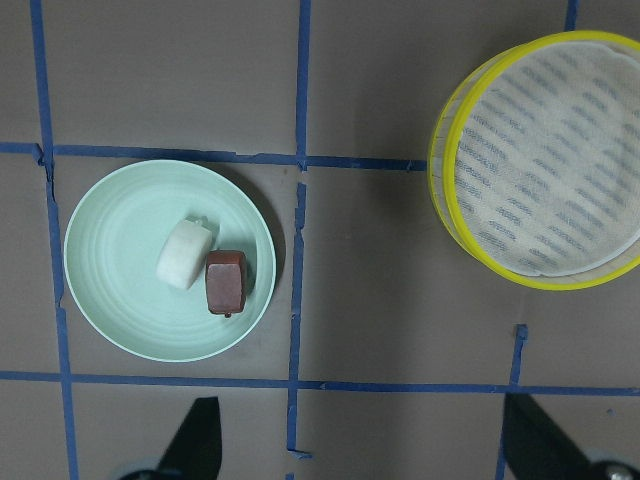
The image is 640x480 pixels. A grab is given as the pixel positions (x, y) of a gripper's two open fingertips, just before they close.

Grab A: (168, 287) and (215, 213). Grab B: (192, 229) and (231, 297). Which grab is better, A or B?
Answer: A

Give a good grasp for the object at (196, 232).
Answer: [[191, 295], [233, 232]]

